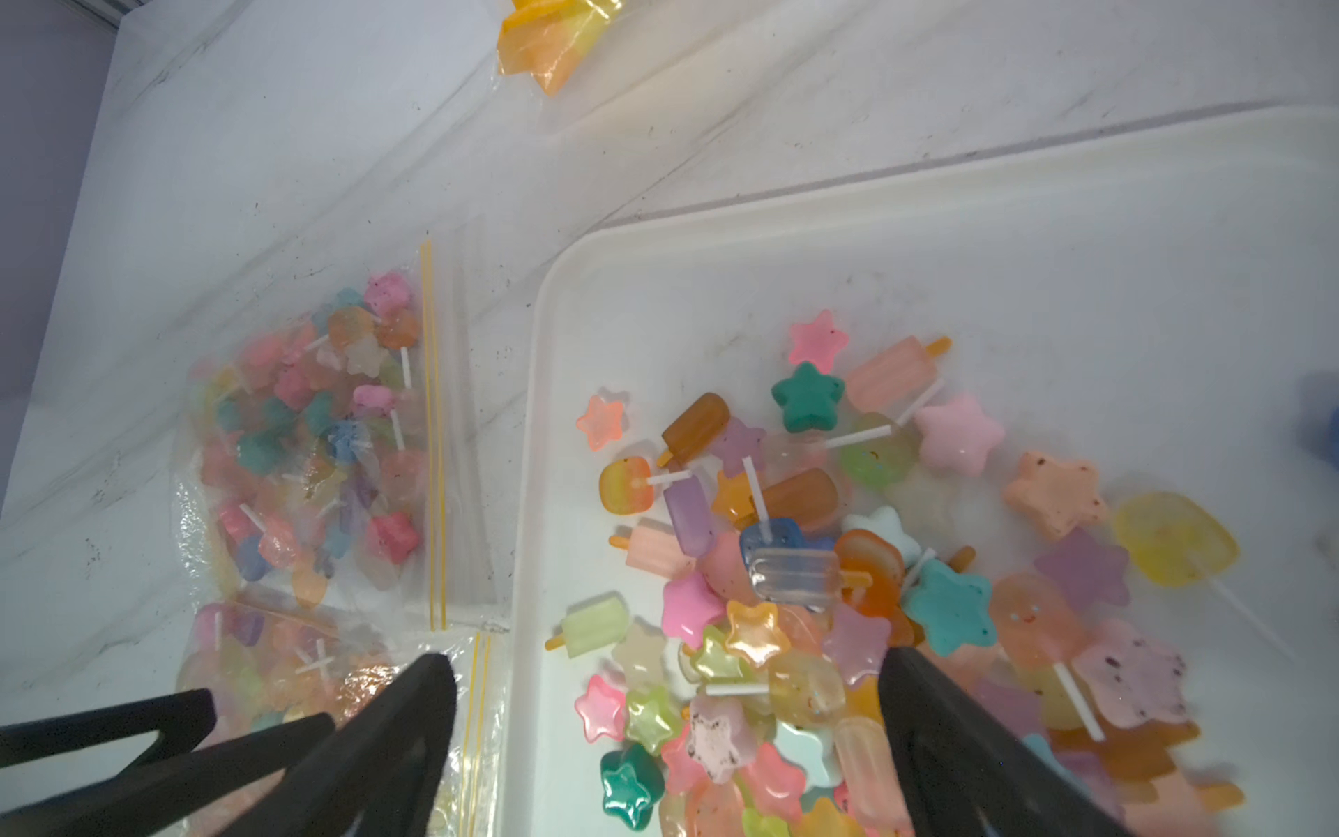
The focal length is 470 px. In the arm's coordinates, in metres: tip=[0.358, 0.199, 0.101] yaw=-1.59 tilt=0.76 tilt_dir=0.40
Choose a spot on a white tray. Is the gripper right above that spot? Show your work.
White tray: pixel (1123, 271)
Going straight down, the gripper lands at: (731, 617)
Gap right in the picture ~ 0.120 m
Gap up in the picture ~ 0.098 m
Picture right, in the arm's axes = (cos(yaw), sin(yaw)) = (cos(-1.59), sin(-1.59)) = (-0.019, -1.000)
Picture up, in the arm's axes = (-sin(yaw), cos(yaw)) = (1.000, -0.019)
Move = gap right * picture right + gap up * picture up = 0.120 * (-0.019, -1.000) + 0.098 * (1.000, -0.019) = (0.096, -0.122) m
New position = tip + move = (0.358, 0.199) + (0.096, -0.122) = (0.454, 0.077) m
Length of the move = sqrt(0.096**2 + (-0.122)**2) = 0.155 m
Lined up (within 0.02 m)? 0.155 >= 0.02, so no
